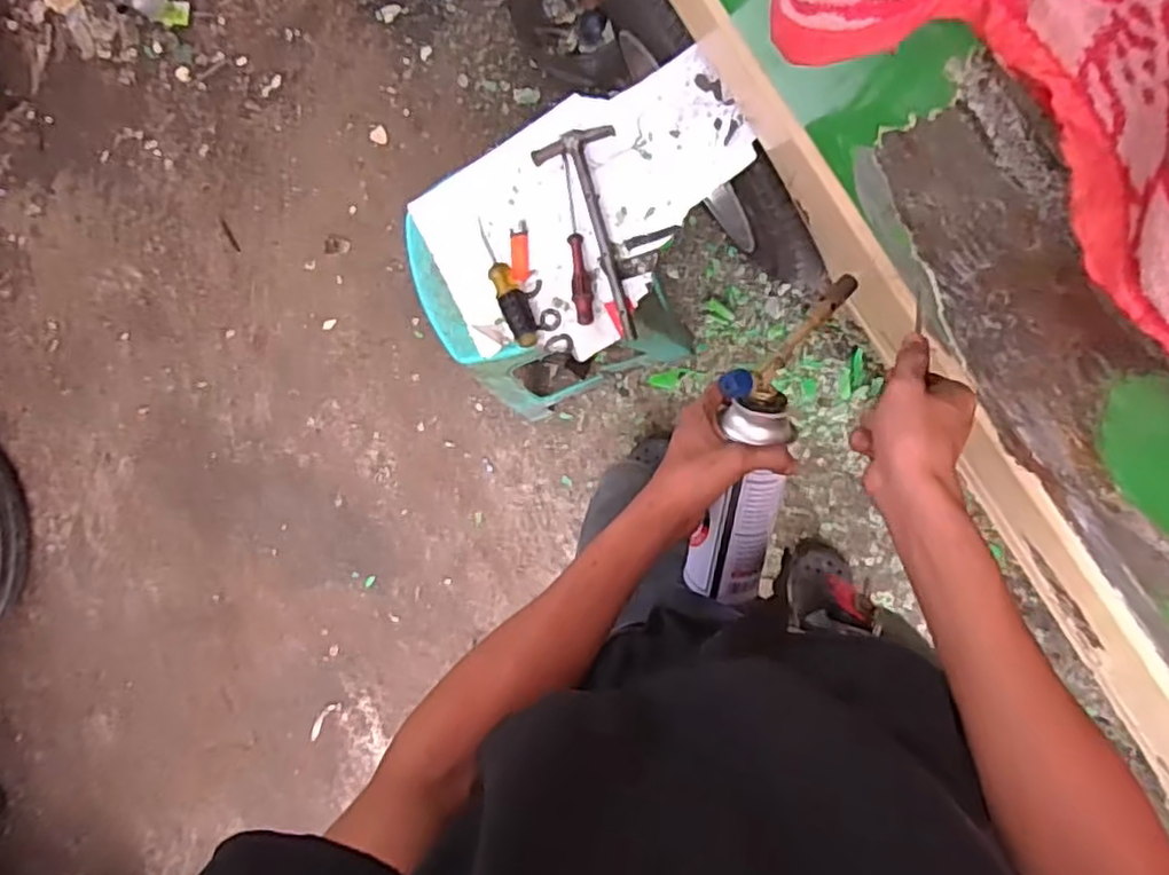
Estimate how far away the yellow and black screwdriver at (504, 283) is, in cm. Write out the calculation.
Edges: (481, 220), (527, 347)
Actual size across the view ≈ 16.8 cm
Size in the image = sqrt((527 - 481)^2 + (347 - 220)^2) = 135 px
Focal length ≈ 740 px
Distance from the camera = focal length * actual size / size in the image = 740 * 16.8 / 135 = 92.1 cm
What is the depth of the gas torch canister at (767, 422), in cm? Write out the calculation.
Edges: (844, 274), (736, 604)
Actual size across the view ≈ 27.5 cm
Size in the image = sqrt((844 - 736)^2 + (604 - 274)^2) = 347 px
Distance from the camera = focal length * actual size / size in the image = 740 * 27.5 / 347 = 58.6 cm
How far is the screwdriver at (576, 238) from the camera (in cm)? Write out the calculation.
Edges: (570, 156), (583, 325)
Actual size across the view ≈ 20.5 cm
Size in the image = sqrt((583 - 570)^2 + (325 - 156)^2) = 169 px
Distance from the camera = focal length * actual size / size in the image = 740 * 20.5 / 169 = 89.8 cm
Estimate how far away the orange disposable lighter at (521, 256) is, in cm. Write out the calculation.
Edges: (519, 222), (522, 284)
Actual size across the view ≈ 7.7 cm
Size in the image = sqrt((522 - 519)^2 + (284 - 222)^2) = 62 px
Distance from the camera = focal length * actual size / size in the image = 740 * 7.7 / 62 = 91.9 cm
